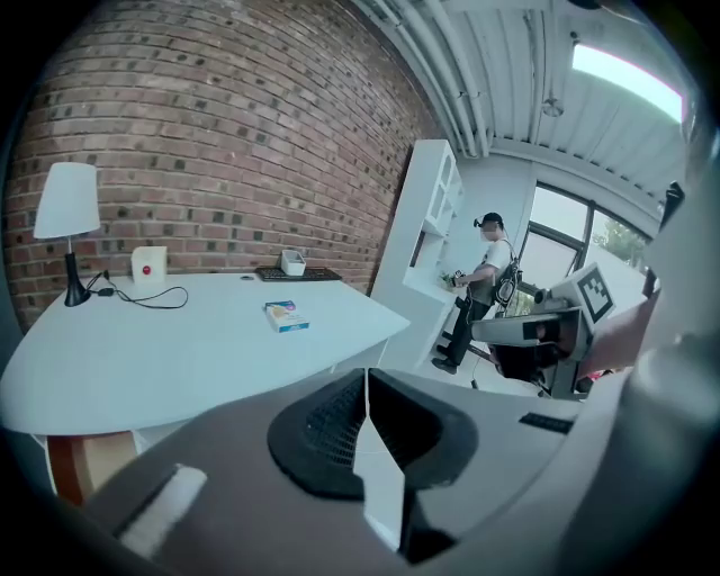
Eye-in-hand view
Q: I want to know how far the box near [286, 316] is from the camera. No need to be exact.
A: Approx. 446 millimeters.
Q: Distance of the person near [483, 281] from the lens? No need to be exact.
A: Approx. 1272 millimeters.
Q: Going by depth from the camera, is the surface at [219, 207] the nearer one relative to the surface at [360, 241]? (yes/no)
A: Yes.
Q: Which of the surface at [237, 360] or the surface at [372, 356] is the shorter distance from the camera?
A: The surface at [237, 360].
